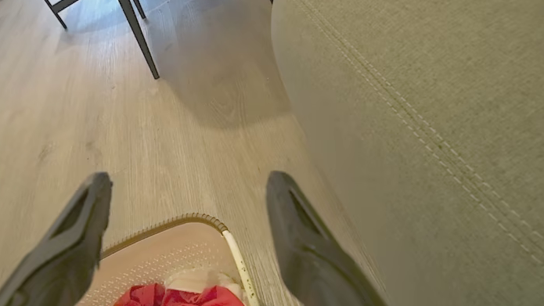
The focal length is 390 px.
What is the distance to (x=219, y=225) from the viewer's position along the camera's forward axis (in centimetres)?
47.9

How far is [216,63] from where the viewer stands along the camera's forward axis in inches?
39.42

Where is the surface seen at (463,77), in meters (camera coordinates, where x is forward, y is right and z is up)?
(0.269, 0.119, 0.049)

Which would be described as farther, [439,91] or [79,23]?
[79,23]

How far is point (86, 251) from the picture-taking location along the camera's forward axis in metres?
0.080

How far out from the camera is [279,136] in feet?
2.489

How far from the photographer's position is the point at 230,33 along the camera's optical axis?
3.525 feet

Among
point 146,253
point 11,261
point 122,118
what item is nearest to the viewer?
point 146,253

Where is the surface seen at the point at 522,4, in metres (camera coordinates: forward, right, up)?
(0.277, 0.161, 0.098)

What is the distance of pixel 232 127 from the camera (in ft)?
2.682

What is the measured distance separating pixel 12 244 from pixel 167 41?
0.746m

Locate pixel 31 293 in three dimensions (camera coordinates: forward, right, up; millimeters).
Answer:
(65, -45, -27)

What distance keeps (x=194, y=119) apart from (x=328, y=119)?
53.3 centimetres

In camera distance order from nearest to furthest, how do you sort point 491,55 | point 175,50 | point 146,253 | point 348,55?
point 491,55
point 348,55
point 146,253
point 175,50

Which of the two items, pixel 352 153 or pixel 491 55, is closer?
pixel 491 55

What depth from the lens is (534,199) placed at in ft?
0.731

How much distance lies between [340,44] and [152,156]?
23.30 inches

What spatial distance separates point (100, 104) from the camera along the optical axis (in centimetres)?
105.3

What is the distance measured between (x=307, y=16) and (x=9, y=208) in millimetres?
882

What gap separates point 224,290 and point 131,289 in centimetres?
13.9

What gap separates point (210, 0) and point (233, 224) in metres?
0.893

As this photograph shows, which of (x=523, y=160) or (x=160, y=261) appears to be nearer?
(x=523, y=160)

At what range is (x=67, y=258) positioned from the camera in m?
0.075
